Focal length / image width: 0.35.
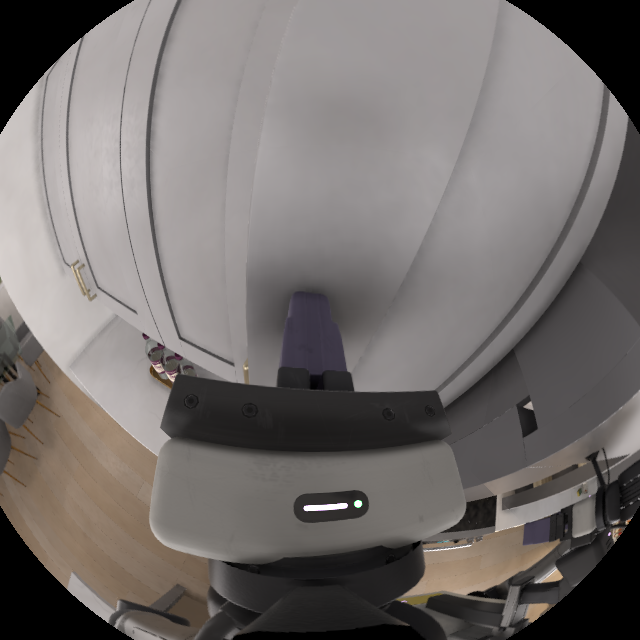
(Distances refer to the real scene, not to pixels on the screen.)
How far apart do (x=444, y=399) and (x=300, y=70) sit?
0.418 metres

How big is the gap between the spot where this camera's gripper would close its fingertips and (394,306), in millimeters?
65

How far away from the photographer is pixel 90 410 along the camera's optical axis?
123.4 centimetres

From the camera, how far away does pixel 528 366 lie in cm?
20.1

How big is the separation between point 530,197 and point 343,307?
164 millimetres

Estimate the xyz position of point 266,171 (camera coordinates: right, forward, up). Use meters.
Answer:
(-0.021, 0.072, 0.058)

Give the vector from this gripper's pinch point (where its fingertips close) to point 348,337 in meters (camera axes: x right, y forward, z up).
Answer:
(0.029, 0.022, -0.013)

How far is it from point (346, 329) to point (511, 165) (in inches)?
6.26

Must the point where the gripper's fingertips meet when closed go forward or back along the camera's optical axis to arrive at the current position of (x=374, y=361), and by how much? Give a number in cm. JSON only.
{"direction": "forward", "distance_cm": 6.9}

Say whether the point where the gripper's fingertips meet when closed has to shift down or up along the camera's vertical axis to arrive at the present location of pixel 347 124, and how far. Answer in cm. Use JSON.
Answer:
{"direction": "up", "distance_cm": 7.3}

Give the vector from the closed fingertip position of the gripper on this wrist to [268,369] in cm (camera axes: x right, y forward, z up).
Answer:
(-3.1, 3.7, -4.0)

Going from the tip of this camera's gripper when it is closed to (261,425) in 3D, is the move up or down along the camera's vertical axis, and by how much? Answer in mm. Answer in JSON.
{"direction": "down", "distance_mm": 30}

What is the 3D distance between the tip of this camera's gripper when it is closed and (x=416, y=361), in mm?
146

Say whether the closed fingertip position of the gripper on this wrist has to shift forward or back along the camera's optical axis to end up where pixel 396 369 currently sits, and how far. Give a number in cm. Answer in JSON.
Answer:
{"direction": "forward", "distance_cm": 8.9}

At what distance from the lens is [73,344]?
750mm

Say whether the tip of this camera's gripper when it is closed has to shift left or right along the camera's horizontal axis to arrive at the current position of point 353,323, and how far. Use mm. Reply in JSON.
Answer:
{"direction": "right", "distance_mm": 31}

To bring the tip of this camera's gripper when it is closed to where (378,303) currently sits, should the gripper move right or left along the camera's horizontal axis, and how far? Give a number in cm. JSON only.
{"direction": "right", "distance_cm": 4.5}

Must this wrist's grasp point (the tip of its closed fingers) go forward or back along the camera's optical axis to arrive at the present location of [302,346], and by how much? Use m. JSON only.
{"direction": "back", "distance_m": 0.043}

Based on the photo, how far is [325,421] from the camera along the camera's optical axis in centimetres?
6.0

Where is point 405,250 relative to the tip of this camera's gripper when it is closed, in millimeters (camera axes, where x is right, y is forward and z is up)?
(54, -23, 36)
